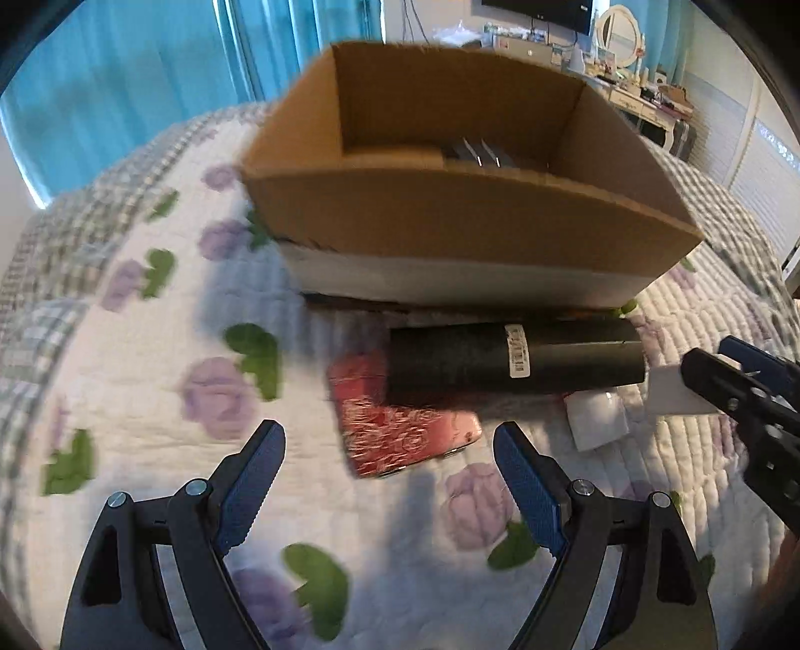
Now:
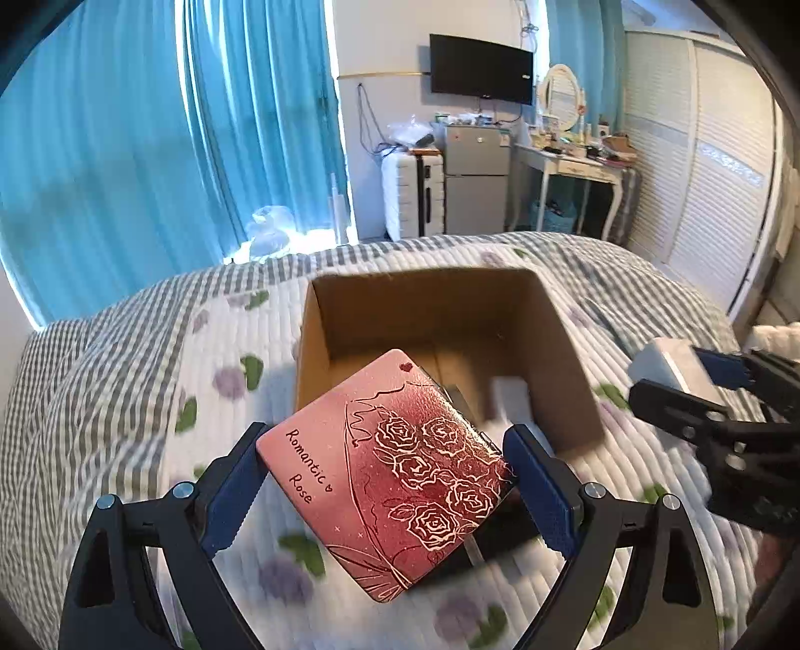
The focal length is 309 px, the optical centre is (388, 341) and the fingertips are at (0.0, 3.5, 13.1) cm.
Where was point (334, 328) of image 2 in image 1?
[354, 109]
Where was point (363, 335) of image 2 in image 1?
[390, 128]
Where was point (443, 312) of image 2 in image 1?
[487, 109]
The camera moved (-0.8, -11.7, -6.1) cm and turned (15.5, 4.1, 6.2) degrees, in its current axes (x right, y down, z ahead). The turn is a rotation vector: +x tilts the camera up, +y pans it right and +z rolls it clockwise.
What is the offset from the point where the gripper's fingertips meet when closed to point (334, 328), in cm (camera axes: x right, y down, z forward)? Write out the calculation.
In image 1: (354, 109)
Lens distortion: too large to triangulate
Estimated depth ≈ 30.5 cm
Right of the camera ≈ -5.5 cm
Down from the camera ≈ -1.3 cm
From the fingertips = (right, down, depth) - fingertips = (-5.5, -1.3, 30.5) - (0.0, 3.5, 13.1) = (-5.5, -4.8, 17.4) cm
Between the fingers? no
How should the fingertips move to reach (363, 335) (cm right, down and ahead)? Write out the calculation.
In image 1: (390, 128)
Lens distortion: too large to triangulate
Estimated depth ≈ 32.2 cm
Right of the camera = (x - centre x) * depth / focal length = (363 - 388) * 32.2 / 309 = -2.6 cm
Down from the camera = (y - centre y) * depth / focal length = (335 - 341) * 32.2 / 309 = -0.6 cm
From the fingertips = (right, down, depth) - fingertips = (-2.6, -0.6, 32.2) - (0.0, 3.5, 13.1) = (-2.6, -4.1, 19.1) cm
Between the fingers? no
